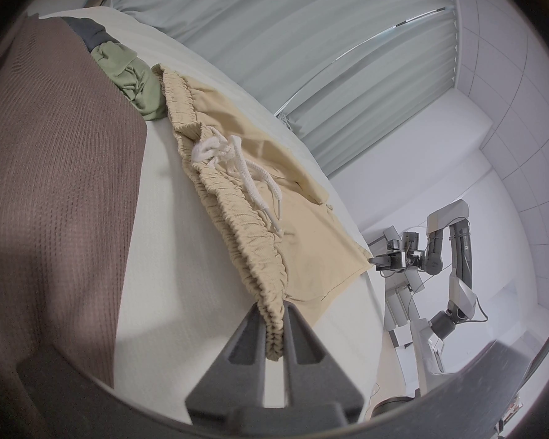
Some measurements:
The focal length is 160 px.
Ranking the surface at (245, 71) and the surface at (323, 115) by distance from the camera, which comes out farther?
the surface at (323, 115)
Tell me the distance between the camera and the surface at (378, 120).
149.1 centimetres
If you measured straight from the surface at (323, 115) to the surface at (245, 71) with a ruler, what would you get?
80.9 centimetres
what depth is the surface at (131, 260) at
7.4 centimetres
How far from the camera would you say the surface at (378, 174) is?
190.2 centimetres
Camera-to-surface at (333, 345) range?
16.6 centimetres
